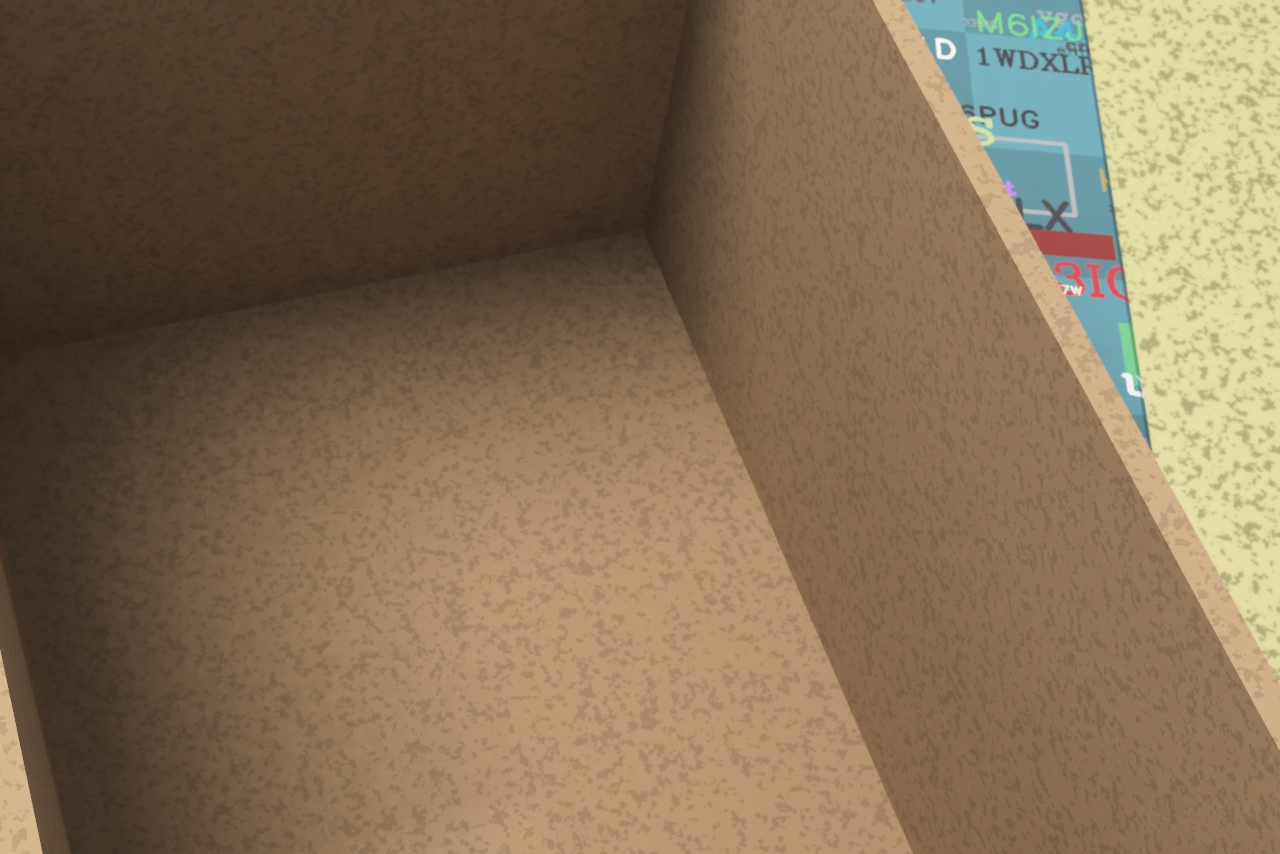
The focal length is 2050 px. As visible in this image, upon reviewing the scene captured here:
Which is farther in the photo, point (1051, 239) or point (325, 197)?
point (1051, 239)

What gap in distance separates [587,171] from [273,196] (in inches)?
3.42

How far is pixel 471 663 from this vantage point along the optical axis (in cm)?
50.5

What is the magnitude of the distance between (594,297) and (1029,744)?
0.206m

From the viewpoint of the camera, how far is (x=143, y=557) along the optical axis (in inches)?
20.08

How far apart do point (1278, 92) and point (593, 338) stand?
3.791 ft

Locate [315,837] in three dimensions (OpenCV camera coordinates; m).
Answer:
(-0.075, 0.095, 0.476)

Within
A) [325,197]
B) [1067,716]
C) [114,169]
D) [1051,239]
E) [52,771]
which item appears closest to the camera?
[1067,716]

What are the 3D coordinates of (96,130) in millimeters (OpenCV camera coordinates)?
(-127, -69, 479)

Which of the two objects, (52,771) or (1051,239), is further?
(1051,239)

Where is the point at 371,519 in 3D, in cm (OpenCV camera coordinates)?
(-6.9, 2.4, 52.4)

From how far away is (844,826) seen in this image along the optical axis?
1.620 ft

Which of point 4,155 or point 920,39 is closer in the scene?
point 920,39

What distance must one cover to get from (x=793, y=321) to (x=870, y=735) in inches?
4.06

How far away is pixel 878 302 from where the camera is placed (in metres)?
0.441

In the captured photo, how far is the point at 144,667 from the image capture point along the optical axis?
494mm

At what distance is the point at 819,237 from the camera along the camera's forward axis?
464mm

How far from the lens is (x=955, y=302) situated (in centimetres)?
40.6

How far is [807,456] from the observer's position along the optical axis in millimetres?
501

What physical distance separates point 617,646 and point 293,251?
13.6 centimetres

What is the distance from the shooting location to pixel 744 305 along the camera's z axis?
0.521 m

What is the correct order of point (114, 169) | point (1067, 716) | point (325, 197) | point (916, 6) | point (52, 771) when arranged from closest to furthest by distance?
point (1067, 716) → point (52, 771) → point (114, 169) → point (325, 197) → point (916, 6)

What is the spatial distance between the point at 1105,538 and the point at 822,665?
6.23 inches
